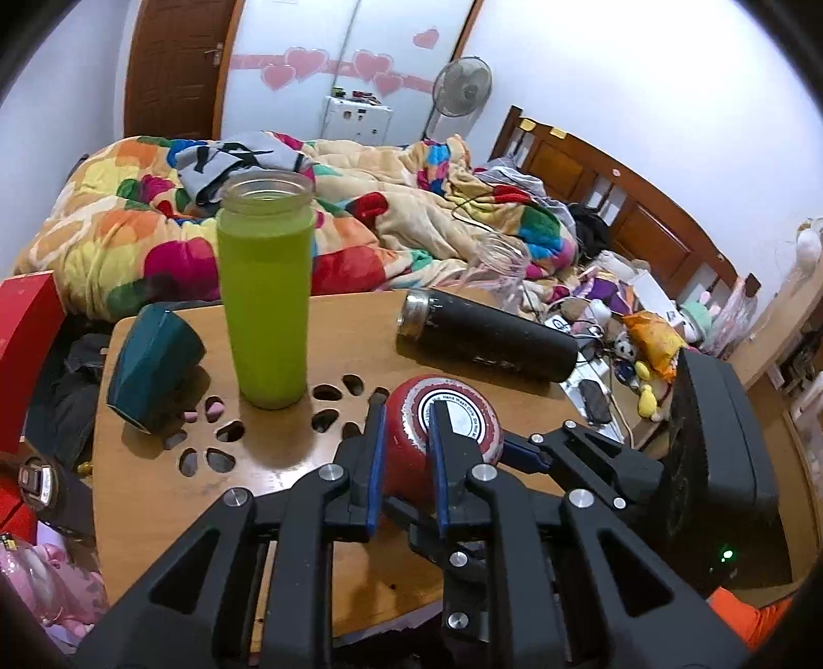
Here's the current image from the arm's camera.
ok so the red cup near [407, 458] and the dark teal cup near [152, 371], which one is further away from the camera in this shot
The dark teal cup.
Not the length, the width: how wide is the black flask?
6.0cm.
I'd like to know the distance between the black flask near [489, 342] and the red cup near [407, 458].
22.1cm.
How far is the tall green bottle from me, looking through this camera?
17.2cm.
